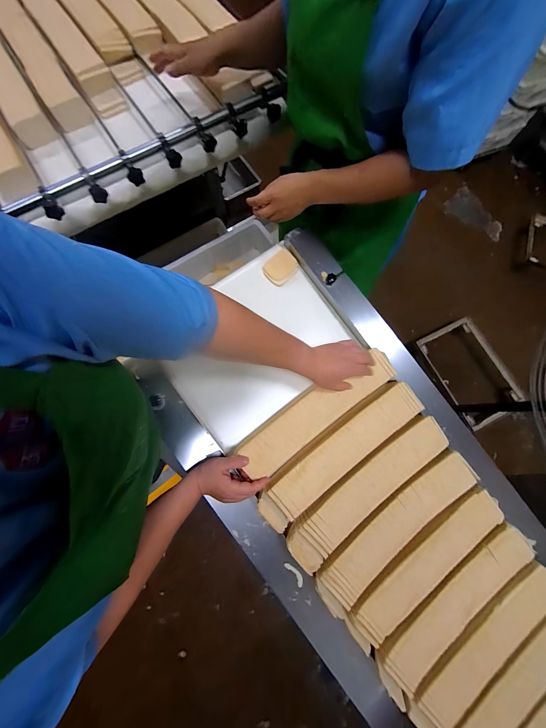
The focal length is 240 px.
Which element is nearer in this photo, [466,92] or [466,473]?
[466,92]

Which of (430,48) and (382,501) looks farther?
(382,501)

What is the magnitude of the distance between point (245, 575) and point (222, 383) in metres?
1.200

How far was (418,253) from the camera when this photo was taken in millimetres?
1738

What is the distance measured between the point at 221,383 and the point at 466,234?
6.207 ft

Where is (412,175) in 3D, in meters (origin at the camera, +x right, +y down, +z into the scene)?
(0.233, -0.316, 0.411)

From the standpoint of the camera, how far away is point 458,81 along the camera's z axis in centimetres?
28.9

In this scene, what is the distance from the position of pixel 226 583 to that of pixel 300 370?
1307mm

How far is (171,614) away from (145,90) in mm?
1840

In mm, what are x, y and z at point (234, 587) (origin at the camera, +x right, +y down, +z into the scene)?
(-183, 1072, 1175)

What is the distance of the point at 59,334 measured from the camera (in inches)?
6.70

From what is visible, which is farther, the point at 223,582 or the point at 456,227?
the point at 456,227

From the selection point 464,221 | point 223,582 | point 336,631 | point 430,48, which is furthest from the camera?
point 464,221

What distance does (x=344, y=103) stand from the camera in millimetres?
389

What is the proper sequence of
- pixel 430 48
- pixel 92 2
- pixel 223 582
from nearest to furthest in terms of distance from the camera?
pixel 430 48
pixel 92 2
pixel 223 582

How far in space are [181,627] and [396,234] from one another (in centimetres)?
165.9

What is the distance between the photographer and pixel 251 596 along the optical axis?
1170 mm

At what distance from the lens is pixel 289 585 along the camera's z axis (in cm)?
48.1

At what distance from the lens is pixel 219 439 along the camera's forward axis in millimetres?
521

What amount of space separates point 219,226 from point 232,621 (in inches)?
74.36

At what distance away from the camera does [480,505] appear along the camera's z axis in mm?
487

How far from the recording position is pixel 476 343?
1.348 m

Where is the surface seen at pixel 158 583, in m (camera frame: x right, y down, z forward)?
(-0.509, 0.977, 1.093)
